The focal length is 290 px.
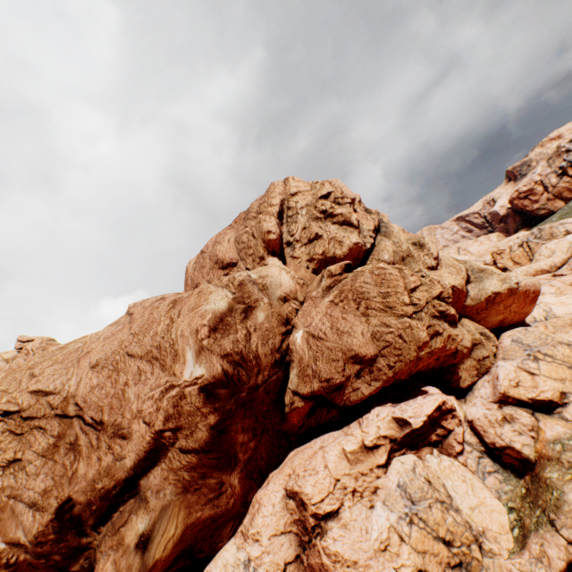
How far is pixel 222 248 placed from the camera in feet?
97.6

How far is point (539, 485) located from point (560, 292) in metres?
20.6

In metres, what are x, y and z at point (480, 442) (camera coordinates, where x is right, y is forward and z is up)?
(14.49, 21.31, -11.69)

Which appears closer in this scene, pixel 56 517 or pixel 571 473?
pixel 56 517

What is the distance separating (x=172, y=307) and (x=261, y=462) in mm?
12305

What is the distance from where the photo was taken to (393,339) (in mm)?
19719

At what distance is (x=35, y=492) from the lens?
14.0 meters

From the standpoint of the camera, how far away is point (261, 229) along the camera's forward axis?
85.7 ft

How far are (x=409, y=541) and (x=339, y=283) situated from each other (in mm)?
16310

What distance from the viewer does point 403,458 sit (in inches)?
753

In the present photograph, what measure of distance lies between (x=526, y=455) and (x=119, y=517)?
79.9 ft

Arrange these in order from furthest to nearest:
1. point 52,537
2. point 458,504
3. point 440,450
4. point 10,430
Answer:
point 440,450
point 458,504
point 10,430
point 52,537

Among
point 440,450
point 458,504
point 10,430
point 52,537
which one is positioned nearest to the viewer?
point 52,537

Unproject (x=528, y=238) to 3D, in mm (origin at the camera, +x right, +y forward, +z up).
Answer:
(45763, 53938, 9018)

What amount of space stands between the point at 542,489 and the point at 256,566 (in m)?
17.1

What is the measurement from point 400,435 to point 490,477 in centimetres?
746

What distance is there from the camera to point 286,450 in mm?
22078

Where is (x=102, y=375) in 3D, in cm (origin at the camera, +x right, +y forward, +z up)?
(-1018, 1585, -498)

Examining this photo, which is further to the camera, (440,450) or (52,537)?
(440,450)

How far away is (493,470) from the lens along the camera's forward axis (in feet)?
66.6

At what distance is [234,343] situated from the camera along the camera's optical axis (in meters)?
17.5

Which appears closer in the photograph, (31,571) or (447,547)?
(31,571)

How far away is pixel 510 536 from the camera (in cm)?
1739
